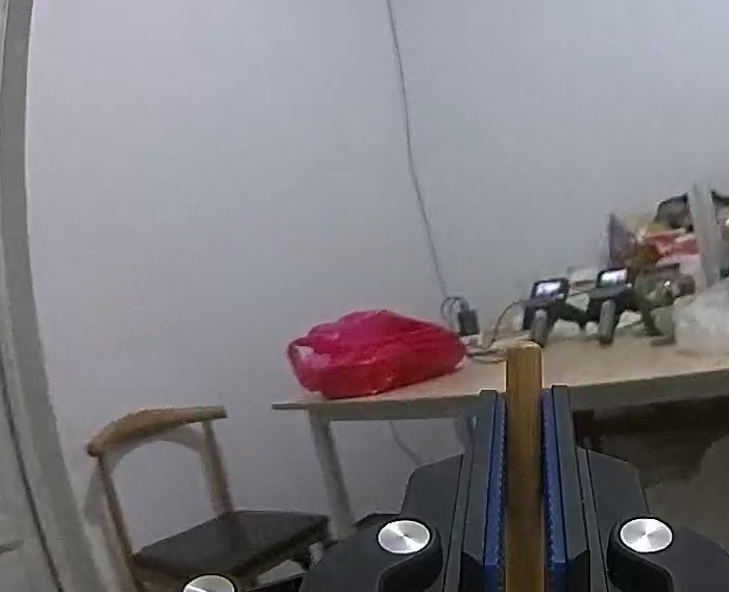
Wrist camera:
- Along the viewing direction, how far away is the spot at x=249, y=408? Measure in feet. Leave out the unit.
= 5.9
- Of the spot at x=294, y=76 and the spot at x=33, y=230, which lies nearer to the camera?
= spot at x=33, y=230
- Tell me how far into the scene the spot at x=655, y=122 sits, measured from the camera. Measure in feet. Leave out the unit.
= 6.3
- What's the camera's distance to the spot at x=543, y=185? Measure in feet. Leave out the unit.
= 7.3
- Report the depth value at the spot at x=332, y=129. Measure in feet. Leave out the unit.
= 7.4
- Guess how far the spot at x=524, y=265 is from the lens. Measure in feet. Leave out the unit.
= 7.5
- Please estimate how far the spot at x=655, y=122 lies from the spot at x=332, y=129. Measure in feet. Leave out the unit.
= 3.7
